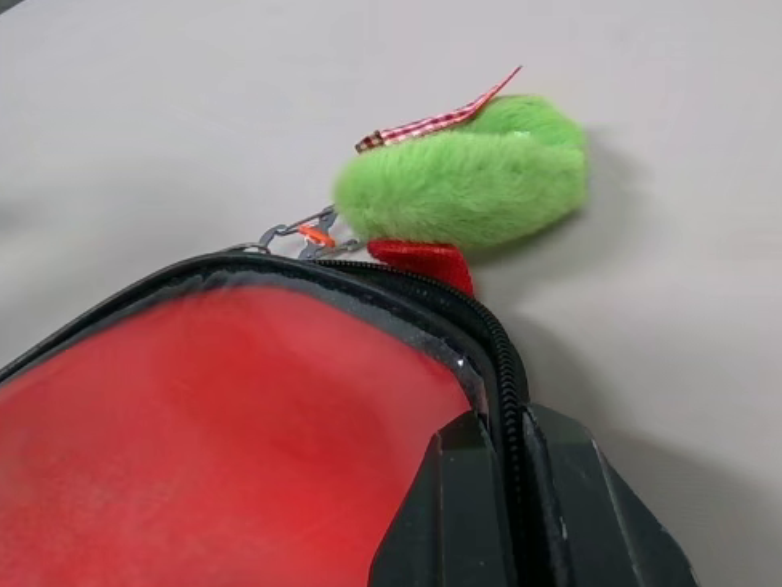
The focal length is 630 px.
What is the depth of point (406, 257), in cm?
14.7
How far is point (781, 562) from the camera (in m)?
0.097
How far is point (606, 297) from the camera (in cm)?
14.0
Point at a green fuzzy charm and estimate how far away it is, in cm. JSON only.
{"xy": [473, 186], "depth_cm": 14.4}
